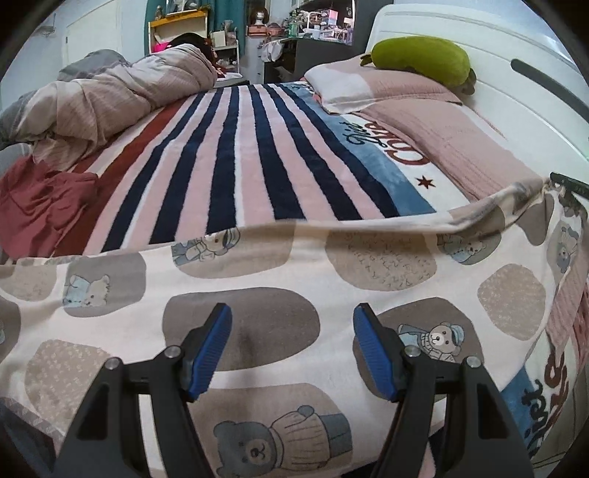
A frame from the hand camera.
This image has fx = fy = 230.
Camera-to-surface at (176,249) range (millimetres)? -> 199mm
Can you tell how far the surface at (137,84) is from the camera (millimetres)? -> 426mm
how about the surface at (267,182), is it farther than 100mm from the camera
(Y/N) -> Y
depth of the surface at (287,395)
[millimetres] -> 117mm
